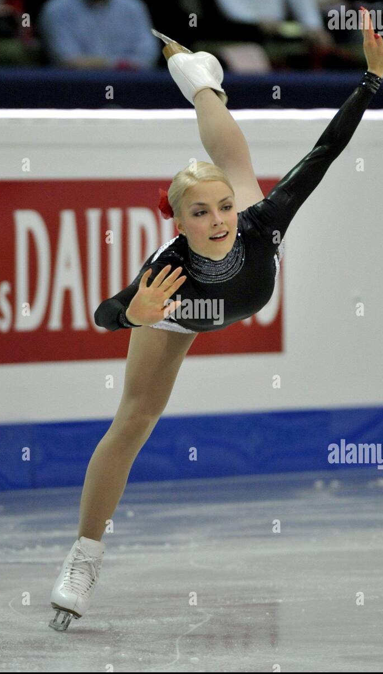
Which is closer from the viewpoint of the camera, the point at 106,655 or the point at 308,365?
the point at 106,655

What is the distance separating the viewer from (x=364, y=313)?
12.1 metres

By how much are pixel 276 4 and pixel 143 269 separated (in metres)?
7.10

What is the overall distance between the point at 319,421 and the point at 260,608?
4450 mm

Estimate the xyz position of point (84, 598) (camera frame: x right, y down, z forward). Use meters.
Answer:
(-0.33, 0.80, 7.10)

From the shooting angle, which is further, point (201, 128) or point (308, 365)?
point (308, 365)

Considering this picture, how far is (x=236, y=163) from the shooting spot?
24.5 feet

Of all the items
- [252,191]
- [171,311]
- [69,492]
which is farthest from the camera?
[69,492]

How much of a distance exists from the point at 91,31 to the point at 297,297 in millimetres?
1898

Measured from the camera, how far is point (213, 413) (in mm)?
11664

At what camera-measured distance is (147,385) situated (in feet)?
23.3

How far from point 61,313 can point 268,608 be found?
3.84 meters

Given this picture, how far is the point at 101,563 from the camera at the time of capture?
286 inches

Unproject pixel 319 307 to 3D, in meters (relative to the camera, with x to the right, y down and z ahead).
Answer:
(0.66, -0.15, 11.98)

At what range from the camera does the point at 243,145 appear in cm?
749

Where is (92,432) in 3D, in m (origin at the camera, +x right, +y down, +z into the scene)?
(-0.49, 0.47, 11.32)

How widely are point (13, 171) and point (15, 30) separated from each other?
1485 mm

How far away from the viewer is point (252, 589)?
8.12 meters

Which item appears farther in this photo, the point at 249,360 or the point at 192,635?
the point at 249,360

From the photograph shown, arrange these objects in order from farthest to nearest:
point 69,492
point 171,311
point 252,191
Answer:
point 69,492
point 252,191
point 171,311

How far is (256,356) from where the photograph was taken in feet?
38.6

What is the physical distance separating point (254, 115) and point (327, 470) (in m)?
1.88

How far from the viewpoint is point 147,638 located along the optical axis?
6.95 meters
